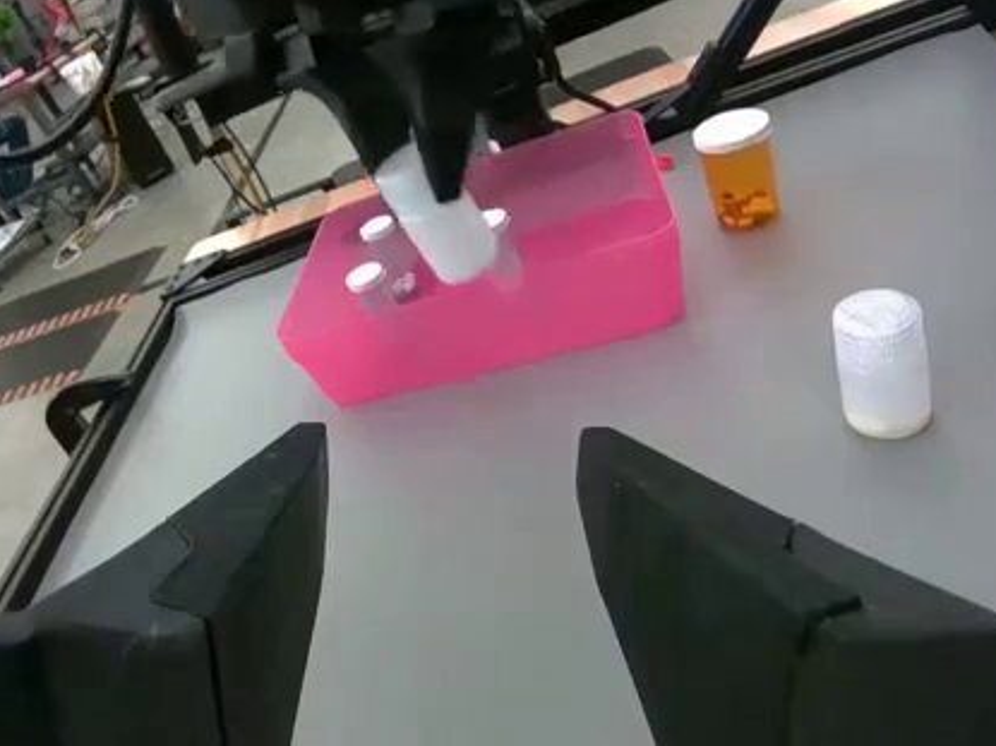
The horizontal and vertical correction to target the white cap @ (733, 130) is 200 mm to the right and 4 mm up.
The forward offset of the white cap @ (733, 130) from the gripper's fingertips along the tool axis is 387 mm.
